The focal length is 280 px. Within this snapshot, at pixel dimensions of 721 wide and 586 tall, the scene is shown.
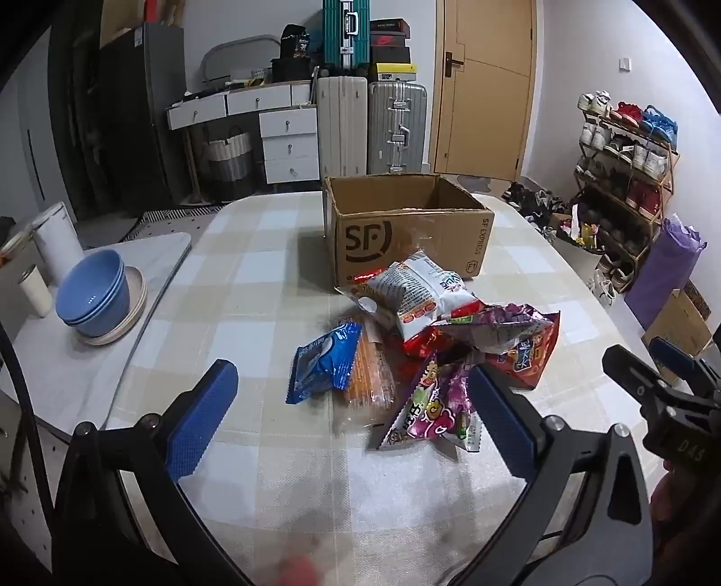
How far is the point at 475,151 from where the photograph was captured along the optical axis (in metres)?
2.22

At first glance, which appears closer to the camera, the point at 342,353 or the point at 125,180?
the point at 342,353

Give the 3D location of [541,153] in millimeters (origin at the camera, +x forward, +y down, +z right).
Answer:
(1998, -1256, 1804)

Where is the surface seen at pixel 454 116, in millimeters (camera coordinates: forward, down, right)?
(1986, -1466, 879)

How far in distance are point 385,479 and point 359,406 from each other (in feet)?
0.24

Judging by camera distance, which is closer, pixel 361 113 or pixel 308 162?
pixel 361 113

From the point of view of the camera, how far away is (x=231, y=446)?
195 mm

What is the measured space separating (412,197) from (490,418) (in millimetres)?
448

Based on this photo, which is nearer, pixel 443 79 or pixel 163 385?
pixel 163 385

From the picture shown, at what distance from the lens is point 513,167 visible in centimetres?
231.8

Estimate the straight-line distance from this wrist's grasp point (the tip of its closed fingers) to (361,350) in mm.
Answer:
126

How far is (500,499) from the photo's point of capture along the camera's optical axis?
16.8 centimetres

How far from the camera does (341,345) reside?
0.23m

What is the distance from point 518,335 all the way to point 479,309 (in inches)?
2.13

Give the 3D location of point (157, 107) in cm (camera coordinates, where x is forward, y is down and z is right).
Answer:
(131.1, -127.2, -141.0)

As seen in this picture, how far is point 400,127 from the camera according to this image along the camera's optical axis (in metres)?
1.59

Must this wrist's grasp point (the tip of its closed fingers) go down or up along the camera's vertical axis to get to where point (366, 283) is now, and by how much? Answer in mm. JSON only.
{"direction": "up", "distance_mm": 36}

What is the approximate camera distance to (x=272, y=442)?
8.08 inches

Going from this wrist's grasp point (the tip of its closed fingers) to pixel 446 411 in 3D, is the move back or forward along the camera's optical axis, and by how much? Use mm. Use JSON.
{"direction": "forward", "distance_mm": 68}

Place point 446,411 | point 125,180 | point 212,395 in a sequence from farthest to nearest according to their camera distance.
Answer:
point 125,180 → point 446,411 → point 212,395

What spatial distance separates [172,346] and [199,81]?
2453 millimetres

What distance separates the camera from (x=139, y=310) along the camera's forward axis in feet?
0.94

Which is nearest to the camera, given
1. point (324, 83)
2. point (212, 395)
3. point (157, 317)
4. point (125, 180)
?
point (212, 395)

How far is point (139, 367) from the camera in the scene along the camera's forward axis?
231 mm

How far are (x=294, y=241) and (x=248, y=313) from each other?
15.9 centimetres

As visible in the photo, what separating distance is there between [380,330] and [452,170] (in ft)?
8.33

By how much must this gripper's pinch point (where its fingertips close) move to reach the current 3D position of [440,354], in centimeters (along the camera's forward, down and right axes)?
(10.1, 2.6, 7.6)
